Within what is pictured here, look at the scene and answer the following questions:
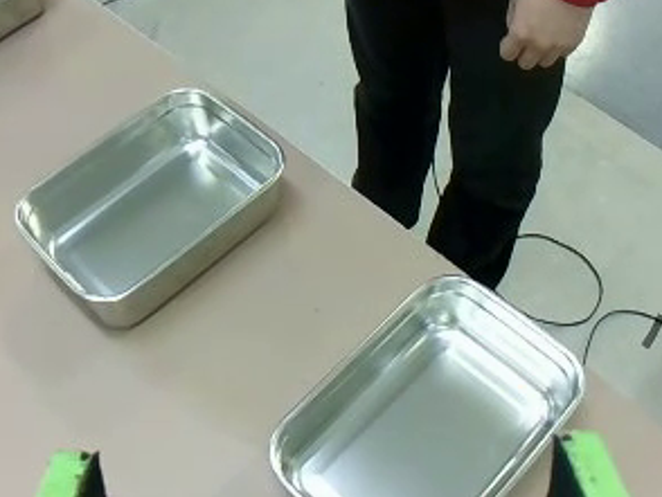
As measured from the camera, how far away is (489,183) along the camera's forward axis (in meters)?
1.208

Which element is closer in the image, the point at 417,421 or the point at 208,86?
the point at 417,421

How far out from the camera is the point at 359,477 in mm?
512

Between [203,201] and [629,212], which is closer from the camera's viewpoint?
[203,201]

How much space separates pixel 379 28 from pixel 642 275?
87.8 cm

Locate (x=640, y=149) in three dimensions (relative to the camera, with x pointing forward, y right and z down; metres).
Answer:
(1.846, 0.743, -0.234)

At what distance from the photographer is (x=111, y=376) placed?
0.551 m

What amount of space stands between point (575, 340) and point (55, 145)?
3.881 ft

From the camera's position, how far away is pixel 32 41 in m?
0.747

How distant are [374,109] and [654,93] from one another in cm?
103.1

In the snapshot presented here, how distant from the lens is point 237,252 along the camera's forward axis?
1.997 ft

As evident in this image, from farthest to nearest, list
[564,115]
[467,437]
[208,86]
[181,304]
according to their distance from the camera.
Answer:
1. [564,115]
2. [208,86]
3. [181,304]
4. [467,437]

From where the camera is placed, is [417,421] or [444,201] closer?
[417,421]

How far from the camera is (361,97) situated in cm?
128.7

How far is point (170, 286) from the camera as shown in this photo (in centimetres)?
56.6

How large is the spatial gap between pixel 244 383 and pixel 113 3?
6.121 ft

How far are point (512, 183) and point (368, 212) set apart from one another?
62.7 centimetres

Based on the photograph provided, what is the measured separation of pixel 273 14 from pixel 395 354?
1733 millimetres

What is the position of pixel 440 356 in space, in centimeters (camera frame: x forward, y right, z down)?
(55.8, 7.6, 7.5)

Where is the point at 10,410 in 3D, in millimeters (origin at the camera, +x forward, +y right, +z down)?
(533, -224, 115)

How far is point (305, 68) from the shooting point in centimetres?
199.3

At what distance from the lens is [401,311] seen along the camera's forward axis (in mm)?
519

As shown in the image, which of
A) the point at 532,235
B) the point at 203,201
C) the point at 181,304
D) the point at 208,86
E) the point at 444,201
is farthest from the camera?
the point at 532,235
